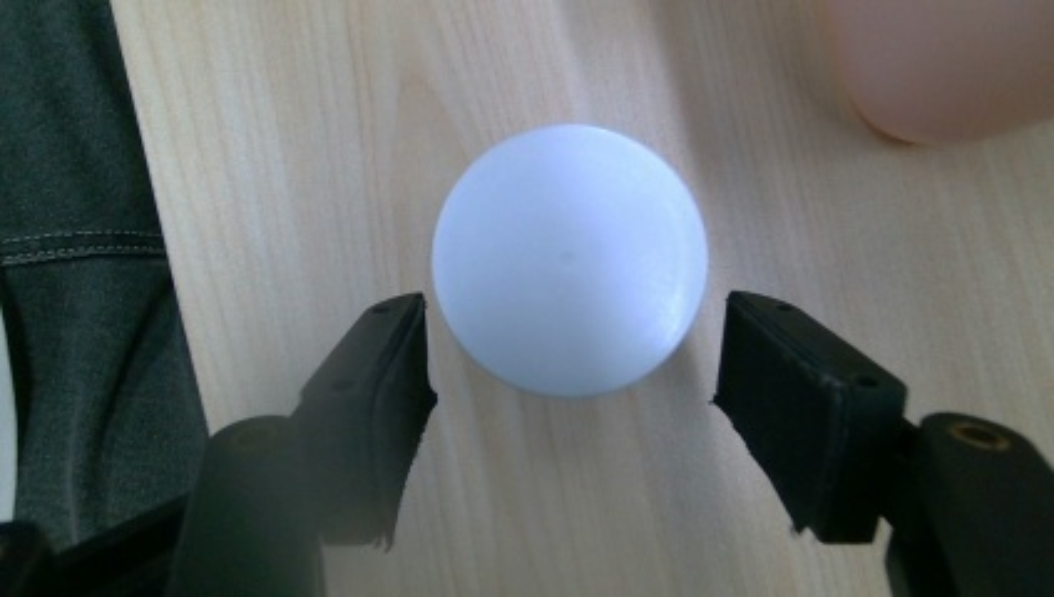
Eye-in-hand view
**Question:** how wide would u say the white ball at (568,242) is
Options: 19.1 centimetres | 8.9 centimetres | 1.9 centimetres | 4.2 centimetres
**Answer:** 4.2 centimetres

